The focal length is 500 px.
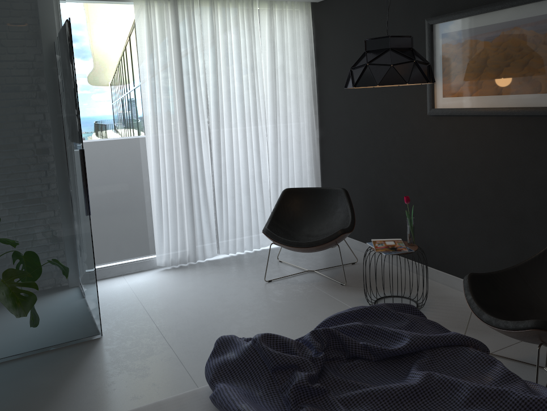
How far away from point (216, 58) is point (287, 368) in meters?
3.47

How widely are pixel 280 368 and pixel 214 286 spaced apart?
99.4 inches

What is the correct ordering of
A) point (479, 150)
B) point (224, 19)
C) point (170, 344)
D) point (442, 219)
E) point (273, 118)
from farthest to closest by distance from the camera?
point (273, 118) → point (224, 19) → point (442, 219) → point (479, 150) → point (170, 344)

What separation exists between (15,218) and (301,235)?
7.65 feet

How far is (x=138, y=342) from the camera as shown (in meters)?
3.35

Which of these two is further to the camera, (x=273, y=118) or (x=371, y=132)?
(x=273, y=118)

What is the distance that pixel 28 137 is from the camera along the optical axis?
3041mm

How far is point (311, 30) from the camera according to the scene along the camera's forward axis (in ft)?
16.6

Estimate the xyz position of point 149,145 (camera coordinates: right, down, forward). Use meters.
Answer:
(-1.12, -0.54, 4.52)

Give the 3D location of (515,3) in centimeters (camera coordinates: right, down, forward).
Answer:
(150, -125, 302)

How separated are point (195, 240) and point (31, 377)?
6.76ft

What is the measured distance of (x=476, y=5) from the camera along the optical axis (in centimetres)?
332

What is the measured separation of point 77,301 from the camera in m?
3.34

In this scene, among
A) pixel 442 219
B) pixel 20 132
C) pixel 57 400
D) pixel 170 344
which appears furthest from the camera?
pixel 442 219

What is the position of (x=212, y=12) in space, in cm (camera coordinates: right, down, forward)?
(-56, -179, 452)

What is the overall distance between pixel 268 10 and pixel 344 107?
122cm

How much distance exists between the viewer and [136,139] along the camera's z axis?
457cm

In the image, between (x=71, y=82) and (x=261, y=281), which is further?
(x=261, y=281)

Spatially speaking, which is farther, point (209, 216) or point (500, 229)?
point (209, 216)

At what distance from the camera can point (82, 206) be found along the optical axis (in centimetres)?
326

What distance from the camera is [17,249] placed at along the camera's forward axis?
312cm

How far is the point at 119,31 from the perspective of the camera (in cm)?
434

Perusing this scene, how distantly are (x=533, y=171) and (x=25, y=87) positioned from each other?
3.19 meters
